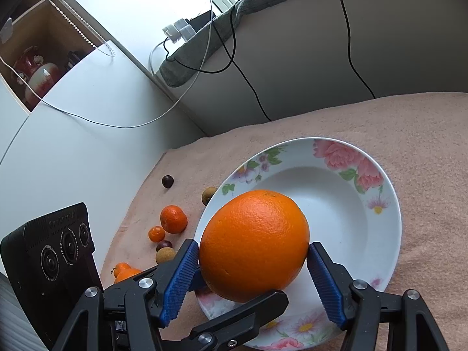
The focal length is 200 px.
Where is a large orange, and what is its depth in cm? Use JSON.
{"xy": [253, 245], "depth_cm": 9.5}
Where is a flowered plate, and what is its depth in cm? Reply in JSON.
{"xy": [345, 195], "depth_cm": 14.3}
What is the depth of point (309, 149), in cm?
17.4
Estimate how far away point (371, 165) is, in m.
0.124
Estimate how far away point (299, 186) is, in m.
0.182
